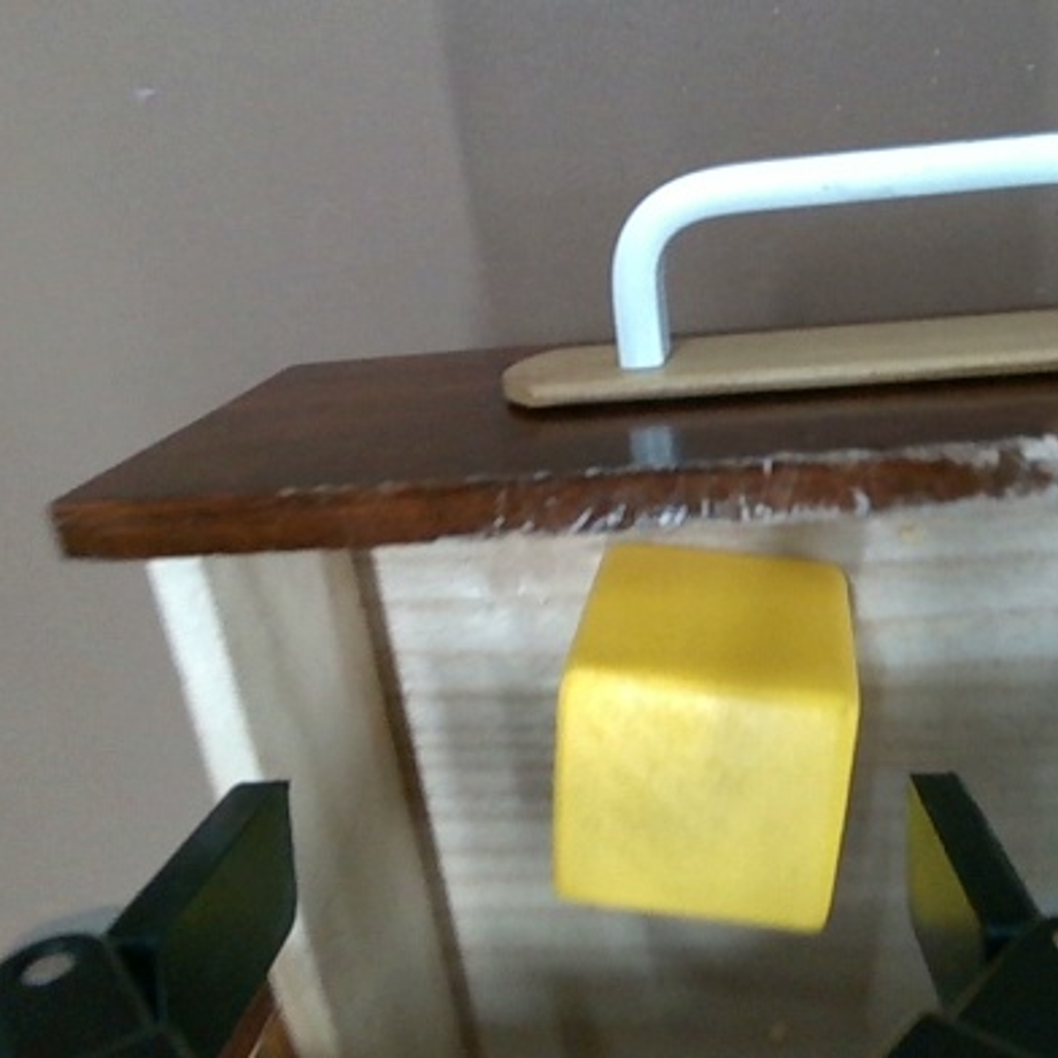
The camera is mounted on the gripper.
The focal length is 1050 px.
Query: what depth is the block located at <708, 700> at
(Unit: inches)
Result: 6.4 inches
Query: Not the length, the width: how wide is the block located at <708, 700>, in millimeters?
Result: 46 millimeters
